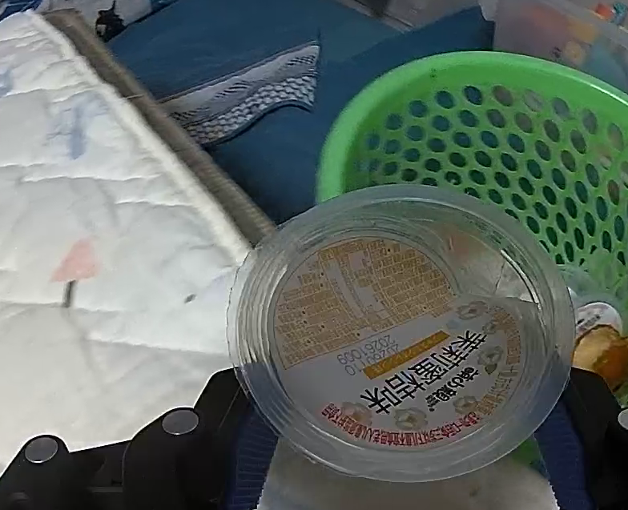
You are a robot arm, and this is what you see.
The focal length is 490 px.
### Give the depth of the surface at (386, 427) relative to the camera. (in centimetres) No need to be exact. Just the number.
8

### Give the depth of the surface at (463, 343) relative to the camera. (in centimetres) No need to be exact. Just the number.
9

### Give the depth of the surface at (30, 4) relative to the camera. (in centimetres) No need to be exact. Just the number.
78

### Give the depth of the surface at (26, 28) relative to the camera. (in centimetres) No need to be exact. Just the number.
37

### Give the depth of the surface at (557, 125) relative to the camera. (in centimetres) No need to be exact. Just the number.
32

